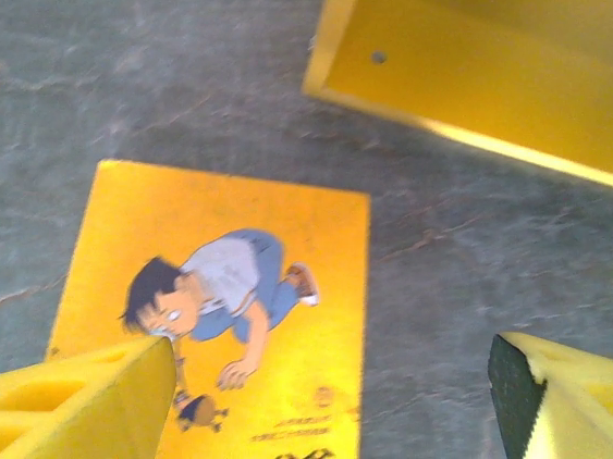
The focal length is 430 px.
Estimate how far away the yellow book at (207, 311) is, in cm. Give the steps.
Real span ≈ 14.5 cm
Edge pixels: (60, 305), (363, 319)
Apparent span = √((363 − 60)² + (319 − 305)²) = 303 px
Depth = focal length × real span ÷ apparent span = 430 × 14.5 ÷ 303 = 20.6 cm
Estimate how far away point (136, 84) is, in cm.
25.1
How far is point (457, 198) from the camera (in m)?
0.273
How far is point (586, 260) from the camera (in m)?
0.279
